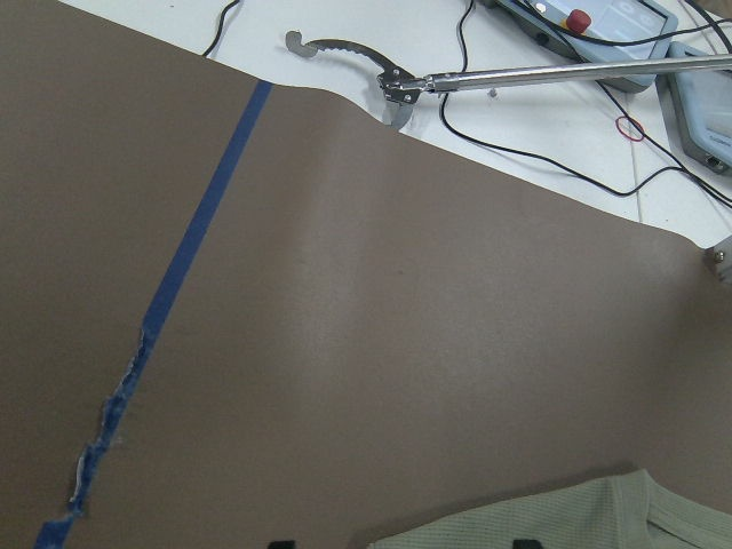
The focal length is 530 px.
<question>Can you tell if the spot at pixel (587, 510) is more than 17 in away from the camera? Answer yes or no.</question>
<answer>no</answer>
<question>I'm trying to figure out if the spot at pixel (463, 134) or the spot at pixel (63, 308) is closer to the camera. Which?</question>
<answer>spot at pixel (63, 308)</answer>
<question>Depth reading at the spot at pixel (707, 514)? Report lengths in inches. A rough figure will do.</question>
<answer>14</answer>
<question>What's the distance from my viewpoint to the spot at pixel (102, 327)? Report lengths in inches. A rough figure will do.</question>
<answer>10</answer>
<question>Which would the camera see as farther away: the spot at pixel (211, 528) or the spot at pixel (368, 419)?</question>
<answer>spot at pixel (368, 419)</answer>
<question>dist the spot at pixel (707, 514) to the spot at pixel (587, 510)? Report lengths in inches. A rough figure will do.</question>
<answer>4</answer>
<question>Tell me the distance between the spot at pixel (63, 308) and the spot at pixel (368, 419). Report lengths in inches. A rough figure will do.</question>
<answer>7</answer>
